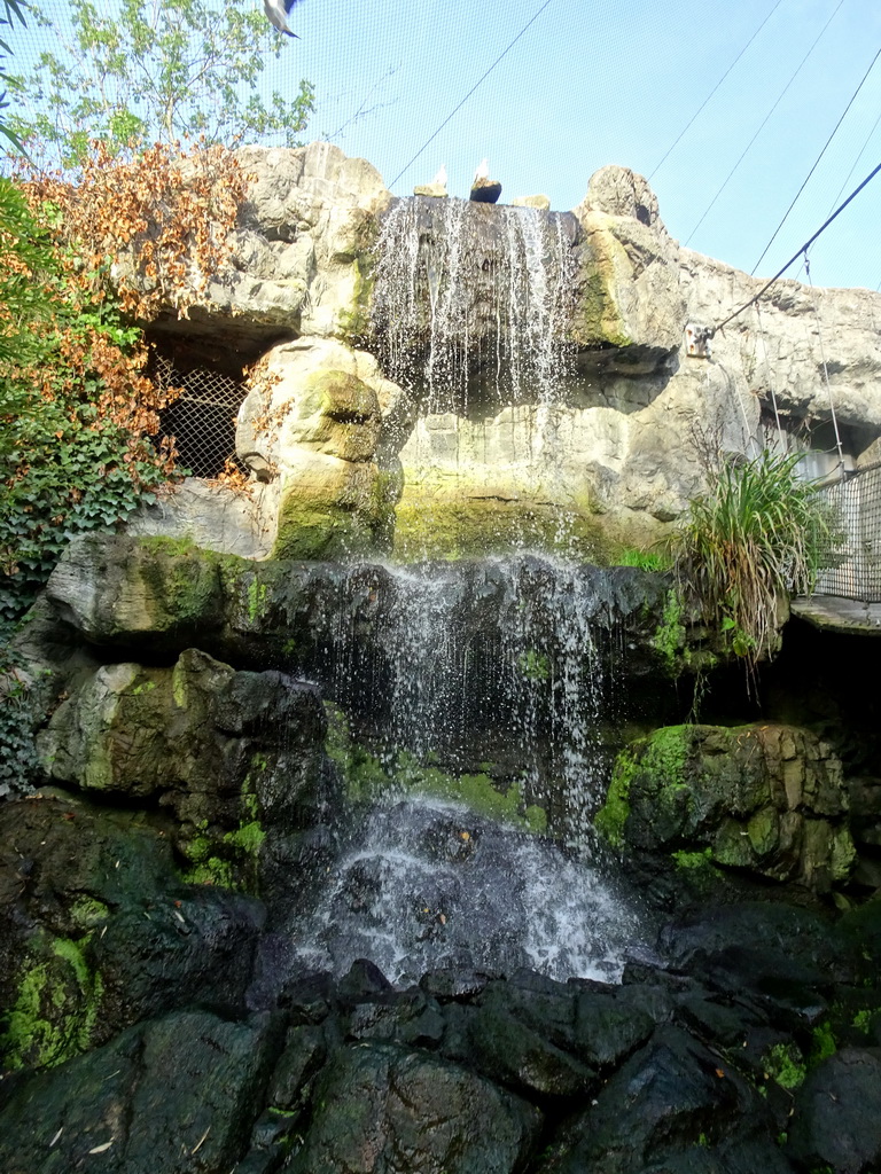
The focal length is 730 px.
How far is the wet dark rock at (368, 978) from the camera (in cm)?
356.8
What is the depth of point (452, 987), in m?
3.453
